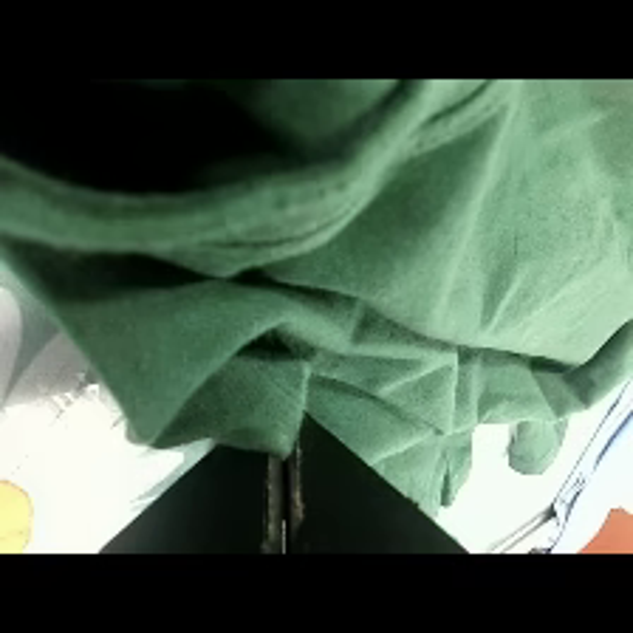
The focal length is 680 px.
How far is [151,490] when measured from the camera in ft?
0.599

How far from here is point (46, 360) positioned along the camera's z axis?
0.138m

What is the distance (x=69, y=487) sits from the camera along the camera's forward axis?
16.0 cm

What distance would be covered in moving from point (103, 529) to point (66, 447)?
3.5cm

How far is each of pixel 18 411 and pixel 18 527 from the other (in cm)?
3.3

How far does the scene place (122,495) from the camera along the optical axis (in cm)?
17.5

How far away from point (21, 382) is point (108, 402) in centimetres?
2.3

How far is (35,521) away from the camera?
157 mm

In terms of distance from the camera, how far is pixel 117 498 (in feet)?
0.572

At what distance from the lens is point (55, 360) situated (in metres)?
0.139

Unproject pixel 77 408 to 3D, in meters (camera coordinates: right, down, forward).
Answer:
(-0.048, 0.018, 0.149)

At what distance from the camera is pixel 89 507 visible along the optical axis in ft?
0.552

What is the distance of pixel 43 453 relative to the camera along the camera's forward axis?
0.490 ft

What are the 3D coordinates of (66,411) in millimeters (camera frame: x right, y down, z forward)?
(-50, 18, 147)

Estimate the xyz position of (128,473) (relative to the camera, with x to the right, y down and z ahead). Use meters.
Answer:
(-0.042, 0.037, 0.172)
